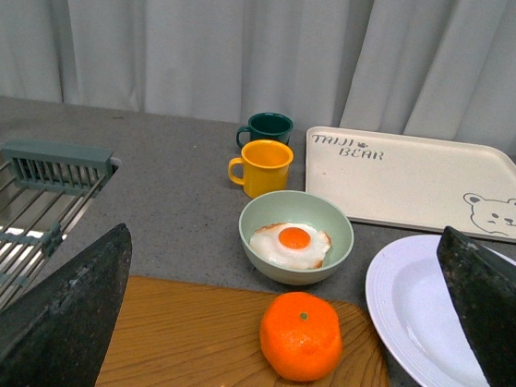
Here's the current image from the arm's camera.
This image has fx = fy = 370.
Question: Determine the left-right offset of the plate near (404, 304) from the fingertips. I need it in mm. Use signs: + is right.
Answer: 164

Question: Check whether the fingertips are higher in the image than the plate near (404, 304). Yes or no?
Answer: yes

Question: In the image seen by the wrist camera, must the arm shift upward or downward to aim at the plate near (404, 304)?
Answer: down

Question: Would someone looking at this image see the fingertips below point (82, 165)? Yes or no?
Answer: yes

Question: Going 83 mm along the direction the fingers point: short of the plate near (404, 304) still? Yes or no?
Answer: yes

